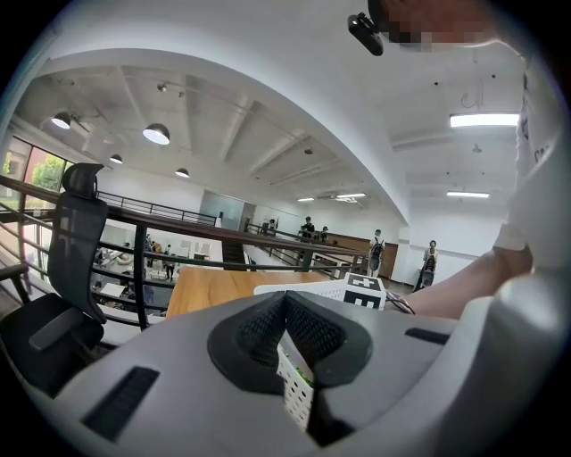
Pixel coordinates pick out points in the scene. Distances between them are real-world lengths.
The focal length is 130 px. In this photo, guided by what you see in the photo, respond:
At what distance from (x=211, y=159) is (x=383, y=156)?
20.670 ft

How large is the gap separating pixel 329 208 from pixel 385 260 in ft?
10.96

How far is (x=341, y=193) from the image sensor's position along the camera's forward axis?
5.44 metres

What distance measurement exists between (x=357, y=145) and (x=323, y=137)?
58.6 centimetres

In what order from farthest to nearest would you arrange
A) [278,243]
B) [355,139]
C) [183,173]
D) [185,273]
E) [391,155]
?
[183,173] > [391,155] > [355,139] > [278,243] > [185,273]

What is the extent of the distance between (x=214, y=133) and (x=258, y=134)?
157.0 centimetres

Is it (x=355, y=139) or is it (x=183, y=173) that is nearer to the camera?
(x=355, y=139)

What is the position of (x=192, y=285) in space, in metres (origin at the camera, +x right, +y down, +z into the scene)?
(-0.395, 0.256, 0.486)

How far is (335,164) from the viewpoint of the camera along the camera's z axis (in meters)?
3.90

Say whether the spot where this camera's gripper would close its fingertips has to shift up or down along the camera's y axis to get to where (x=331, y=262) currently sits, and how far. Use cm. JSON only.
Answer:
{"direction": "down", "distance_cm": 78.6}

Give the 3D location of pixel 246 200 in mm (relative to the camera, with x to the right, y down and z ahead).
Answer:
(-1792, -1225, 6244)

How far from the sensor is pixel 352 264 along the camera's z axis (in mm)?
2066

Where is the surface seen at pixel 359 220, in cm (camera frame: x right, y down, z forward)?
(325.6, -21.6, 533.0)

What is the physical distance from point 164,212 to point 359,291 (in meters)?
7.06

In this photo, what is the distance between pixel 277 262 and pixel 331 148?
336.4 cm

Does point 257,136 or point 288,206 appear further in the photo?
point 288,206

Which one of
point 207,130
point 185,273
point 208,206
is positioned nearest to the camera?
point 185,273

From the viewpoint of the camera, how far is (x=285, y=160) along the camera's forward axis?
458.7 cm

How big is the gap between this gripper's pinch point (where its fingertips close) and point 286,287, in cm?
15.3

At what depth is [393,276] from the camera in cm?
392.4

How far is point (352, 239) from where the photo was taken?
210.01 inches

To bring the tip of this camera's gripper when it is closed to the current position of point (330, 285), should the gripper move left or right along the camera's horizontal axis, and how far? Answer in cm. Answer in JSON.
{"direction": "right", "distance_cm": 11.0}

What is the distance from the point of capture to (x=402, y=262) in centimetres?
379.7

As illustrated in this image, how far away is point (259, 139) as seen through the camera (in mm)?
3882

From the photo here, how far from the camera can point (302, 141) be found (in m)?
3.24

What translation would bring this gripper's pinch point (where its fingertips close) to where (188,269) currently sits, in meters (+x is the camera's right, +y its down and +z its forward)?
(-0.509, 0.174, 0.493)

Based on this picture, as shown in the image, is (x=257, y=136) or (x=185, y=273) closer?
(x=185, y=273)
